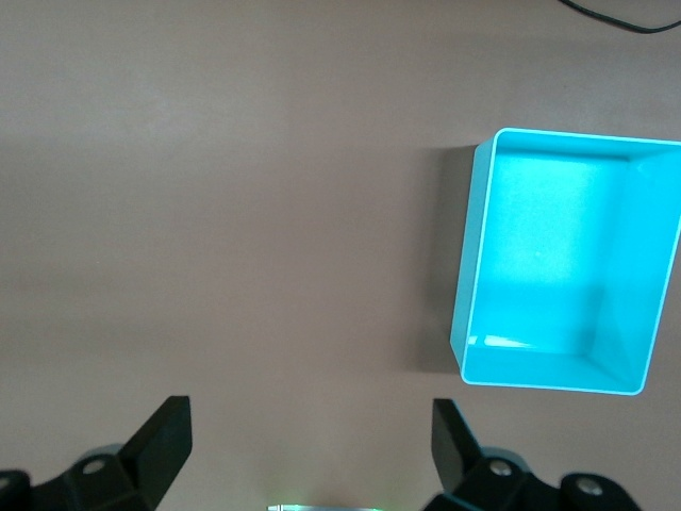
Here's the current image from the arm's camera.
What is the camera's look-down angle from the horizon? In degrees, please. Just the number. 79
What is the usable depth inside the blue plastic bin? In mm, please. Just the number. 103
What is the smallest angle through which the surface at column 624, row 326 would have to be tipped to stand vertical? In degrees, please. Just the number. 3
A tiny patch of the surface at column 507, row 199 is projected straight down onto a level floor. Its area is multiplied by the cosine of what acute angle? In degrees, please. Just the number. 1
